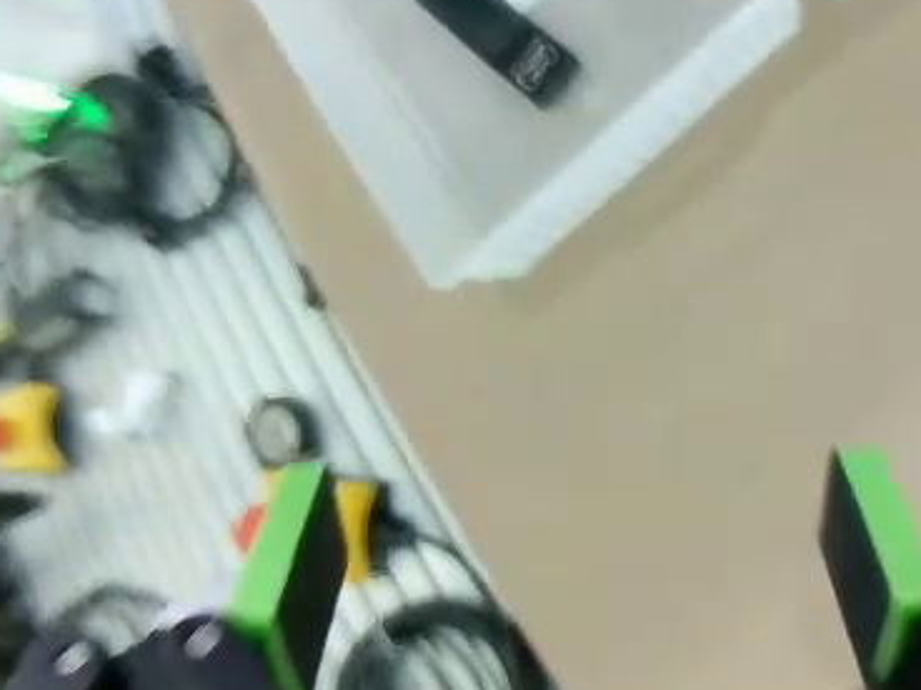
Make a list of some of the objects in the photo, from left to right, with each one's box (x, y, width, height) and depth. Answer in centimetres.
- coiled black cable: [38, 45, 212, 207], 77.2 cm
- coiled black cable: [48, 582, 120, 70], 70.1 cm

